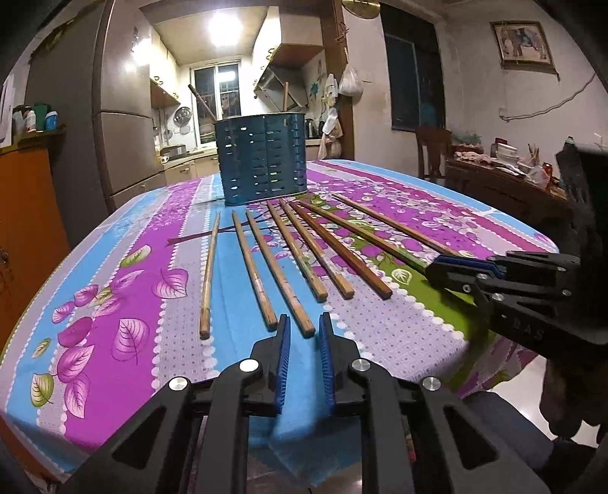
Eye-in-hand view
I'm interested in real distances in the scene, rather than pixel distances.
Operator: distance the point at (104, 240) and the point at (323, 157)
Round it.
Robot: about 1.62 m
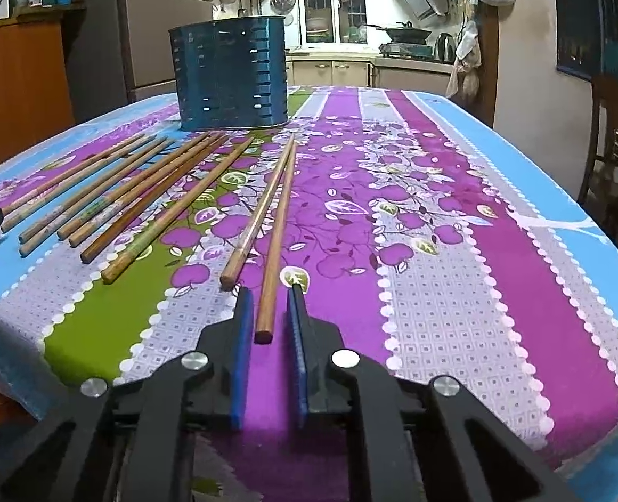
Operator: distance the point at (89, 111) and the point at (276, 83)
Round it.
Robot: about 1.01 m
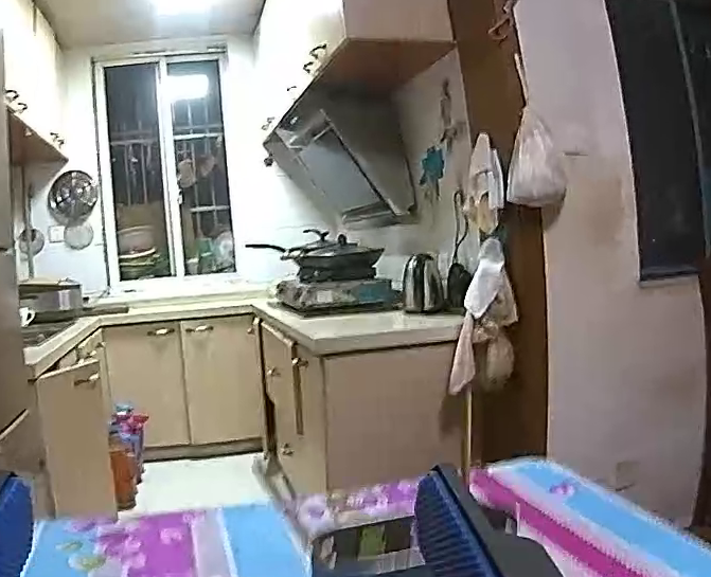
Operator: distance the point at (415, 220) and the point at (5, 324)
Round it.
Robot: about 1.70 m
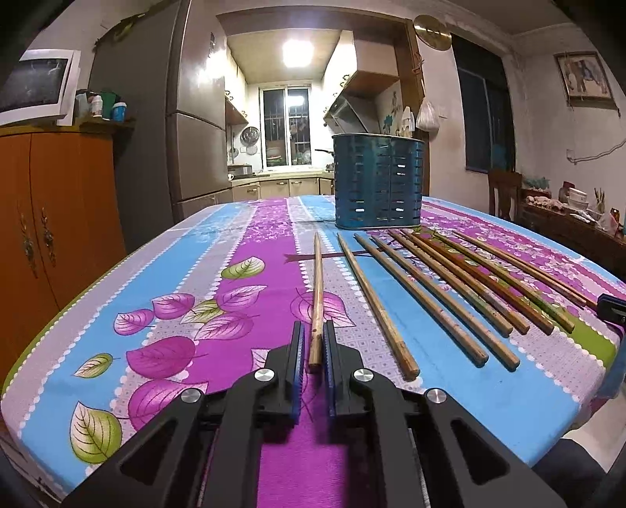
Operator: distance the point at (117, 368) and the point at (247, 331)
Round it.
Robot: about 0.09 m
